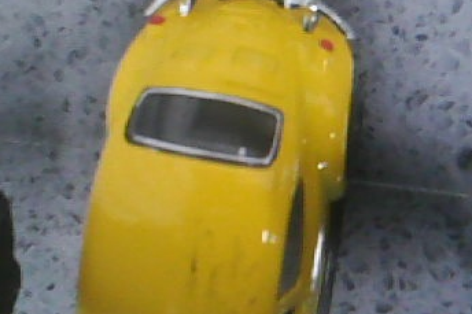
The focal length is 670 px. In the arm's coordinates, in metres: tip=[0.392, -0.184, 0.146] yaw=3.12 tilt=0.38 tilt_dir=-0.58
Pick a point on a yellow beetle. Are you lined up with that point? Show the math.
Yellow beetle: pixel (213, 242)
Where the gripper would land: (238, 269)
Offset right in the image ≈ 0.001 m
Offset up in the image ≈ 0.011 m
Image right, in the arm's axes = (cos(yaw), sin(yaw)) = (cos(3.12), sin(3.12)) = (-1.000, 0.022)
Image up, in the arm's axes = (-sin(yaw), cos(yaw)) = (-0.022, -1.000)
Move = offset right × image right + offset up × image up = 0.001 × (-1.000, 0.022) + 0.011 × (-0.022, -1.000) = (-0.001, -0.011) m
New position = tip + move = (0.392, -0.184) + (-0.001, -0.011) = (0.391, -0.195) m
Length of the move = √((-0.001)² + (-0.011)²) = 0.011 m
Lined up (within 0.02 m)? 0.011 < 0.02, so yes
